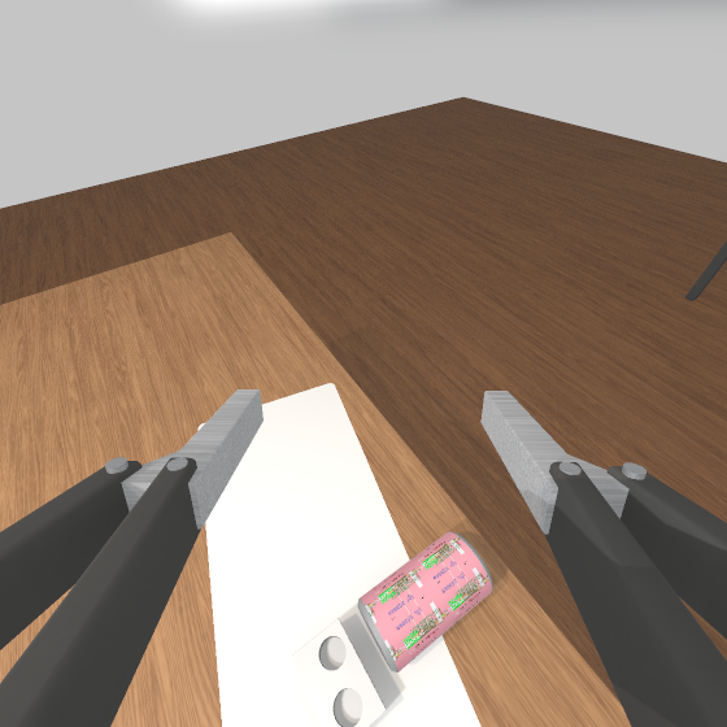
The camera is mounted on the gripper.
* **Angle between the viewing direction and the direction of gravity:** 43 deg
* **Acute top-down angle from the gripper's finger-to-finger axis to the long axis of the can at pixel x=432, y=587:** 33 deg
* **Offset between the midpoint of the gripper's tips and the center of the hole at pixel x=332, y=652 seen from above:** 7 cm
